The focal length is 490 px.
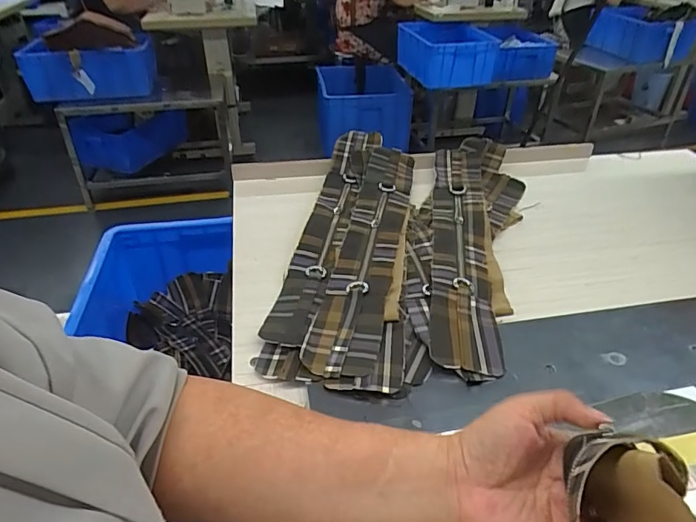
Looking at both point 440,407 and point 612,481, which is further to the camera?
point 440,407

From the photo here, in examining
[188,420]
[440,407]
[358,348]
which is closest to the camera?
[188,420]

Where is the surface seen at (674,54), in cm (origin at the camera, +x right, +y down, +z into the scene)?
(155.8, -98.5, 231.8)

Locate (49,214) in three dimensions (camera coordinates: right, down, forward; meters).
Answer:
(-1.237, -0.192, 2.014)

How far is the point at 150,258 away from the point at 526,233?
2.277ft

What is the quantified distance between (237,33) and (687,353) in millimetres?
2174

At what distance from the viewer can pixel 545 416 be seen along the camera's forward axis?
31.5 centimetres

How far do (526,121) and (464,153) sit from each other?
2.155 m

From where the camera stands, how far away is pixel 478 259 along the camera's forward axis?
576mm

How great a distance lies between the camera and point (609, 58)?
2400 mm

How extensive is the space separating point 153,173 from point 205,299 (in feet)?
4.667

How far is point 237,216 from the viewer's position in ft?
2.181

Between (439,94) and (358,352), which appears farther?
(439,94)

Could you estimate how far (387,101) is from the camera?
7.655ft

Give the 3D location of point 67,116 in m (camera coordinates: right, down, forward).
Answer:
(-1.050, -0.540, 1.819)

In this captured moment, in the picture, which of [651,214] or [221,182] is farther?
[221,182]

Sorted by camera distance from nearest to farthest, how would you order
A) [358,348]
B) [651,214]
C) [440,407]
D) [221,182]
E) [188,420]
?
[188,420]
[440,407]
[358,348]
[651,214]
[221,182]

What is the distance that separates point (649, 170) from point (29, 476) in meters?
0.897

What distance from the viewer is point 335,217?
0.632 meters

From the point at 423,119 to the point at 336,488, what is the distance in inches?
103.84

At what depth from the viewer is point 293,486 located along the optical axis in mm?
305

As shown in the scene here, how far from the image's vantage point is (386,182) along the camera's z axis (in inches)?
27.45

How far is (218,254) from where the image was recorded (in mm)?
961
